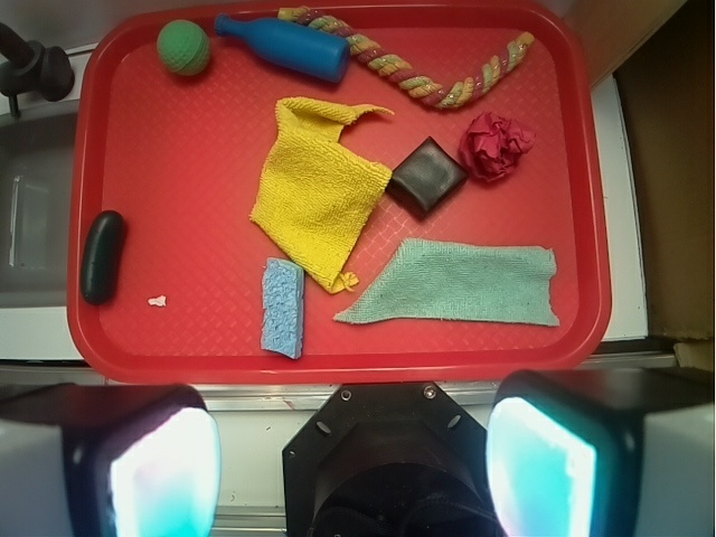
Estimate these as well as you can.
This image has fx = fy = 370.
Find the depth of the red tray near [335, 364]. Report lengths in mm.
Approx. 270 millimetres.
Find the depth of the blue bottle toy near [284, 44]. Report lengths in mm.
Approx. 271 millimetres.
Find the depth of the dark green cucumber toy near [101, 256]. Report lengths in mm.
Approx. 269 millimetres.
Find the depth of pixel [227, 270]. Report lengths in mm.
Approx. 284 millimetres.
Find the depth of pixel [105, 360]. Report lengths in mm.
Approx. 271 millimetres.
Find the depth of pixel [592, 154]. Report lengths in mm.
Approx. 268 millimetres.
